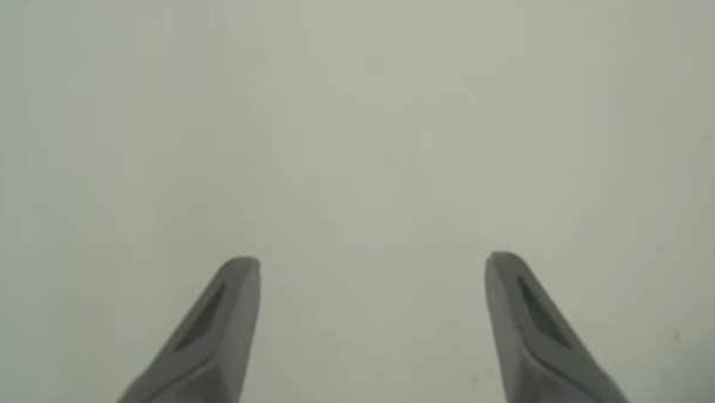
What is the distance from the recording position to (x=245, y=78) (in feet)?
1.74

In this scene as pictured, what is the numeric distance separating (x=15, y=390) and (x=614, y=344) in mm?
705

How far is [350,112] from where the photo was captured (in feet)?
1.70

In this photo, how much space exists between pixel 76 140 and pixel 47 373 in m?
0.30

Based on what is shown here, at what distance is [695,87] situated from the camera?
44.9cm

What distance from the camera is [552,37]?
463 mm

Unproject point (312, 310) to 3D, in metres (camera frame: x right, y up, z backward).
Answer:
(-0.046, -0.113, -0.589)

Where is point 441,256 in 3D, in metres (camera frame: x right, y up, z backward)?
(0.081, -0.053, -0.540)

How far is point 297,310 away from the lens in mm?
593

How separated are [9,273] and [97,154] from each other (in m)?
0.20

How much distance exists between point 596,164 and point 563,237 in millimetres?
71

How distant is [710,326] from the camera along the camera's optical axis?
1.654 ft

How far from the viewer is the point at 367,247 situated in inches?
21.78

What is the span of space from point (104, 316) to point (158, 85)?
273 mm

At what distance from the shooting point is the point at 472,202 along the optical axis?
518mm

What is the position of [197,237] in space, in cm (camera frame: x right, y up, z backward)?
(-16.1, -3.7, -58.9)

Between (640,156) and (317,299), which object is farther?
(317,299)

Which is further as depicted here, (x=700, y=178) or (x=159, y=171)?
(x=159, y=171)

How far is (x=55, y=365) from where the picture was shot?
0.68 metres

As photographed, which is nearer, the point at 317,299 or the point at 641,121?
the point at 641,121

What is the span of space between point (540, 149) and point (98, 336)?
0.52 m
